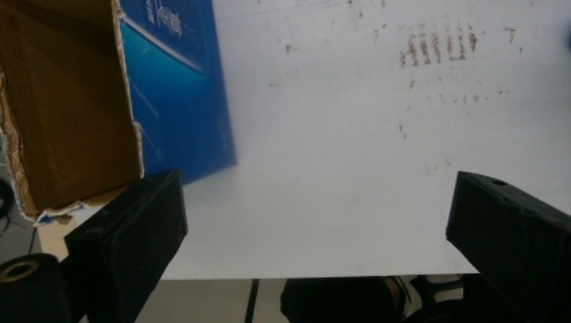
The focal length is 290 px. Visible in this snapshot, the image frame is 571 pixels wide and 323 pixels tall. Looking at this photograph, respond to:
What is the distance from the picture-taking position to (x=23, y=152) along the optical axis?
194 mm

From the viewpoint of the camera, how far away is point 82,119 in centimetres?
24.4

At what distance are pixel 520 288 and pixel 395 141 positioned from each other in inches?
9.92

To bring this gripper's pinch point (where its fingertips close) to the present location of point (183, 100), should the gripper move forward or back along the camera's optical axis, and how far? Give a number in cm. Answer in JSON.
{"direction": "forward", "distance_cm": 11.5}

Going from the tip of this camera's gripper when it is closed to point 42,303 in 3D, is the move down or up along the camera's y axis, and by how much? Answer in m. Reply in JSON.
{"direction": "down", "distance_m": 0.017}

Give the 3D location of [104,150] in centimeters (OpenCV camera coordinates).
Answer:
(-16.4, -1.1, 26.2)

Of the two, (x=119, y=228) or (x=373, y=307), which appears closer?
(x=119, y=228)

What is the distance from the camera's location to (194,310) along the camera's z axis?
116.3cm

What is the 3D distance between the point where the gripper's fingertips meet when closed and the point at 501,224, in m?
0.061

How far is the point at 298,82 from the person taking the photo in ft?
1.024

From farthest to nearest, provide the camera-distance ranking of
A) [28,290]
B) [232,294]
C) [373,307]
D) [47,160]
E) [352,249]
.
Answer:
1. [232,294]
2. [373,307]
3. [352,249]
4. [47,160]
5. [28,290]

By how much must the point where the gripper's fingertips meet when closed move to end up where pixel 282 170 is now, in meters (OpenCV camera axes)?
(-0.014, 0.002, 0.215)

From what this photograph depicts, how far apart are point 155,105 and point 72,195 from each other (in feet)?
0.356

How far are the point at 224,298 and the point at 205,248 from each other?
89.9cm

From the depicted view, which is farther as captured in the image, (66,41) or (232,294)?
(232,294)

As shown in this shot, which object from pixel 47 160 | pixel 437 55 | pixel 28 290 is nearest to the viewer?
pixel 28 290

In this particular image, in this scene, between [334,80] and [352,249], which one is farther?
[352,249]

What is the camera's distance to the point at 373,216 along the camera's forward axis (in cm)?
32.0

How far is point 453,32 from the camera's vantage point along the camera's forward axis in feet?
0.930

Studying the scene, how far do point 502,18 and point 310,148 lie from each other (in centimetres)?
22.2

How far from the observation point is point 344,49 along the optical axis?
0.301 m

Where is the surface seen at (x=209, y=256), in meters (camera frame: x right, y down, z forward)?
(-0.094, 0.116, 0.358)

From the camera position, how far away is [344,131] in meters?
0.313

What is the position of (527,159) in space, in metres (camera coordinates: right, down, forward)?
(0.241, -0.002, 0.289)

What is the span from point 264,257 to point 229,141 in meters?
0.143

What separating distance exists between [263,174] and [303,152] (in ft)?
0.172

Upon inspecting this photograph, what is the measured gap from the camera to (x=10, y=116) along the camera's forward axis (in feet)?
0.621
